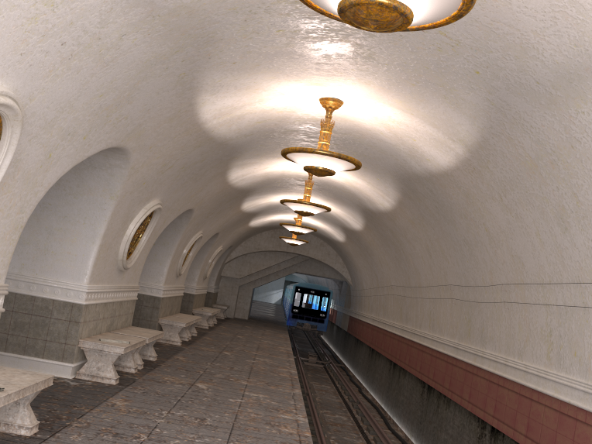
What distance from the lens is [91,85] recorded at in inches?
226

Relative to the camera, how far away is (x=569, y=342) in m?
7.11

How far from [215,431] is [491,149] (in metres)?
4.20

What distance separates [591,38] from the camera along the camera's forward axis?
464 centimetres

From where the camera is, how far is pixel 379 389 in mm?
18745

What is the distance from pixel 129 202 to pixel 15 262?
1649mm

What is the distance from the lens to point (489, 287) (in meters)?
9.75

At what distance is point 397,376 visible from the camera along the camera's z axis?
1650cm

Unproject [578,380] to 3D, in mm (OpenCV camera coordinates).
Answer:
(2806, 1578, 6783)

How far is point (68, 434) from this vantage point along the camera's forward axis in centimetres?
611

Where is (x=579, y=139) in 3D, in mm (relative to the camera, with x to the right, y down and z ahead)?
(2338, -676, 5723)

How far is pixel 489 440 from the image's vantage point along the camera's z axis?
30.7ft

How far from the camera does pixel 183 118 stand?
8.09 metres

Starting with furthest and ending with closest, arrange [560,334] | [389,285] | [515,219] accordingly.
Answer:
[389,285], [515,219], [560,334]

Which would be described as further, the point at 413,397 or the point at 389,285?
the point at 389,285

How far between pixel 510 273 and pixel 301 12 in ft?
15.2

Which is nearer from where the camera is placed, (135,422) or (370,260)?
(135,422)

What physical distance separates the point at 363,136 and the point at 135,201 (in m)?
3.36

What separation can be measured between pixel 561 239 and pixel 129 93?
4.49m

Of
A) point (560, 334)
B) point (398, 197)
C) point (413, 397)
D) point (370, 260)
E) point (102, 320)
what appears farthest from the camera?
point (370, 260)

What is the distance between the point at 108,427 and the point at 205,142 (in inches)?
174

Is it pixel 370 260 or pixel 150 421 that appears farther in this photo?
pixel 370 260

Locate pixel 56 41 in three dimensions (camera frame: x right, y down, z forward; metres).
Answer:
(-1.65, -1.24, 4.77)
